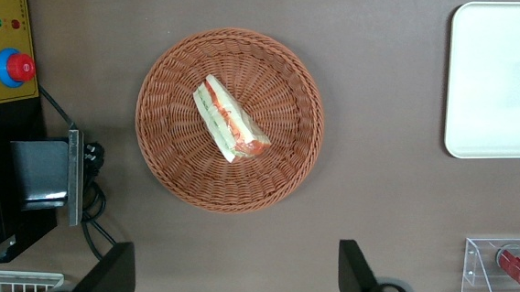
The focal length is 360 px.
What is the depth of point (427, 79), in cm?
60.3
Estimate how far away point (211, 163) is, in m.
0.602
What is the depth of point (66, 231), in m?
0.631
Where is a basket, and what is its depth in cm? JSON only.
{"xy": [261, 71], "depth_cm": 58.0}
